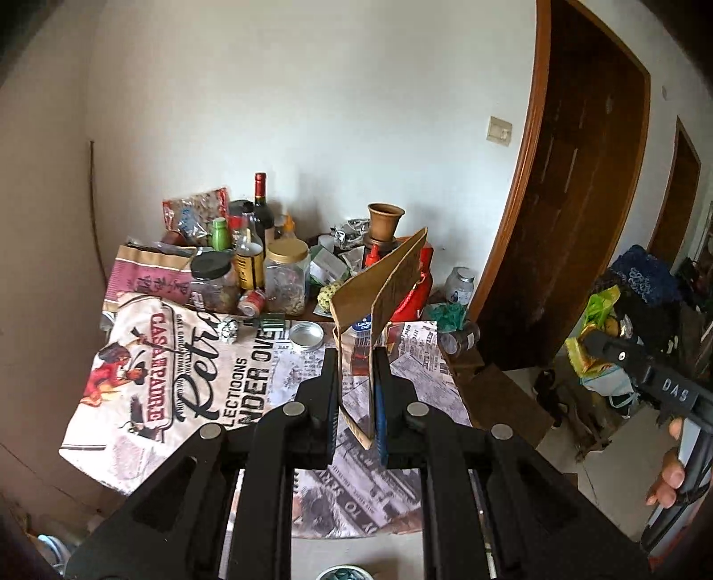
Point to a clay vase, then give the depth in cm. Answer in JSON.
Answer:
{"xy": [384, 221], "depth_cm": 58.2}

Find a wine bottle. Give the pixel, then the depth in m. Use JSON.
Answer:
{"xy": [264, 210], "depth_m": 0.604}

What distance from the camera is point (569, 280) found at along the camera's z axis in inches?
48.80

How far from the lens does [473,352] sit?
0.919 meters

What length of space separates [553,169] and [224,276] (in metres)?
1.751

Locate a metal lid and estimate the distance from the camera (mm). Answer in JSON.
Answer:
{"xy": [305, 334], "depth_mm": 558}

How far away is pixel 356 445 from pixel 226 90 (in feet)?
2.831

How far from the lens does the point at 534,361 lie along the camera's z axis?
151.1 centimetres

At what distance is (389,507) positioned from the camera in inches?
11.32

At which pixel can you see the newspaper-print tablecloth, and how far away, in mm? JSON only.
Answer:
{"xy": [188, 384], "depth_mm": 409}

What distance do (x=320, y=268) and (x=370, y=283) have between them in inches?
21.03

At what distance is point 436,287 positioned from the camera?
98.1cm

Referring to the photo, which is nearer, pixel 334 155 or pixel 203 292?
pixel 203 292

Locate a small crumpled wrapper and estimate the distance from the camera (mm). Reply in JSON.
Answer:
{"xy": [229, 329], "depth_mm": 490}

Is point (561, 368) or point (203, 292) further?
point (561, 368)

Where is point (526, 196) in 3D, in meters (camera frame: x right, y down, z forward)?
(1.105, -0.595, 1.459)

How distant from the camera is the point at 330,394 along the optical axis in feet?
0.293

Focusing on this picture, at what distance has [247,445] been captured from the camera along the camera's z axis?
0.065 metres

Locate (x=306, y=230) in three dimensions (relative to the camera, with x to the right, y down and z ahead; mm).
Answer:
(-150, -174, 811)

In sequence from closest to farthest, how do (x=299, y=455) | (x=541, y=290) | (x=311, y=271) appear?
(x=299, y=455), (x=311, y=271), (x=541, y=290)

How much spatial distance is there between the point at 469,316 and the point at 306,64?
3.571ft

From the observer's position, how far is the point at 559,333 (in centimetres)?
132.7
